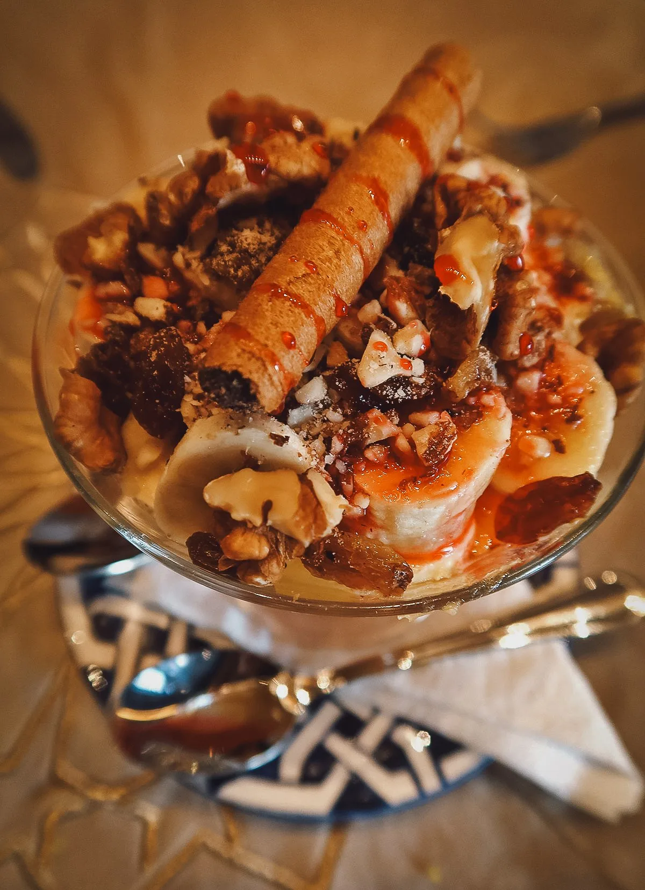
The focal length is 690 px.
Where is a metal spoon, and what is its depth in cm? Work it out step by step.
Pixel: (273, 700)
Opposite edges: (116, 735), (643, 593)
Apparent size = √((643 - 116)² + (735 - 593)²) = 546 px
Physical size ≈ 13.4 cm
Depth = focal length × physical size / apparent size = 690 × 13.4 / 546 = 16.9 cm
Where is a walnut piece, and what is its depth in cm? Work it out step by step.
Pixel: (245, 548)
Opposite edges: (186, 545), (301, 555)
Apparent size = √((301 - 186)² + (555 - 545)²) = 115 px
Physical size ≈ 1.9 cm
Depth = focal length × physical size / apparent size = 690 × 1.9 / 115 = 11.4 cm
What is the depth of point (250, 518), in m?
0.110
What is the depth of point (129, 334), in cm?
13.1
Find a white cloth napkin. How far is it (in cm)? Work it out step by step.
Pixel: (457, 690)
Opposite edges: (137, 576), (642, 782)
Apparent size = √((642 - 137)² + (782 - 576)²) = 545 px
Physical size ≈ 13.0 cm
Depth = focal length × physical size / apparent size = 690 × 13.0 / 545 = 16.5 cm
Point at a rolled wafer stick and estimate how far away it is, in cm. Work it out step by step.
Pixel: (341, 236)
Opposite edges: (226, 401), (466, 54)
Apparent size = √((466 - 226)² + (401 - 54)²) = 422 px
Physical size ≈ 7.6 cm
Depth = focal length × physical size / apparent size = 690 × 7.6 / 422 = 12.4 cm
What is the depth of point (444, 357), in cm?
12.6
